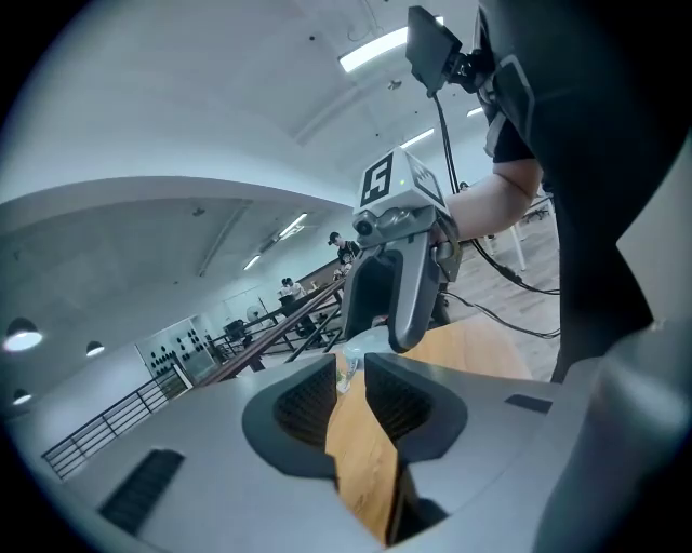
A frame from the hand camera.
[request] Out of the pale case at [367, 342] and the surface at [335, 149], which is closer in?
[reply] the pale case at [367, 342]
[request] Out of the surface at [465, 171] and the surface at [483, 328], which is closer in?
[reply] the surface at [483, 328]
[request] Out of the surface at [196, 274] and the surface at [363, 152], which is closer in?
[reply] the surface at [363, 152]
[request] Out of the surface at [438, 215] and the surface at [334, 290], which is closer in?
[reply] the surface at [438, 215]
